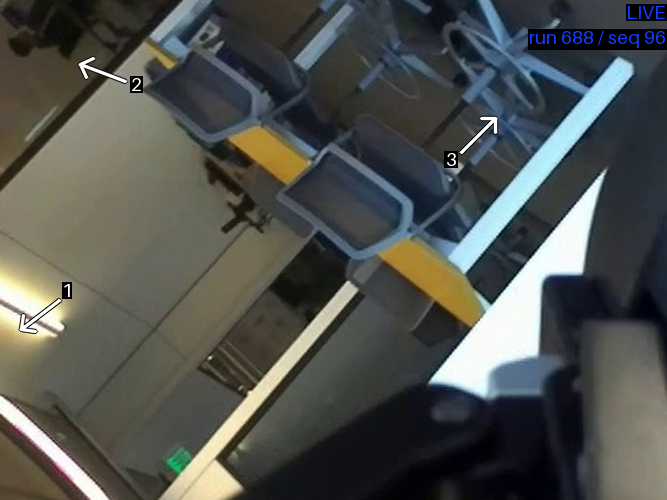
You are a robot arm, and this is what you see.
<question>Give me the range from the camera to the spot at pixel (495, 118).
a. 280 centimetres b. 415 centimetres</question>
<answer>b</answer>
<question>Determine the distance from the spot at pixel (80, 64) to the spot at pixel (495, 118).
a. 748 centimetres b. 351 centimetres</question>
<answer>b</answer>
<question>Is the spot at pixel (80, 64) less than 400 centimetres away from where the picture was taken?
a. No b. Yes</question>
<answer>a</answer>
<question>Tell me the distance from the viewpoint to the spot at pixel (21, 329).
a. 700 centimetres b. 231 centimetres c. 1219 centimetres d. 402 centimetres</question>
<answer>a</answer>
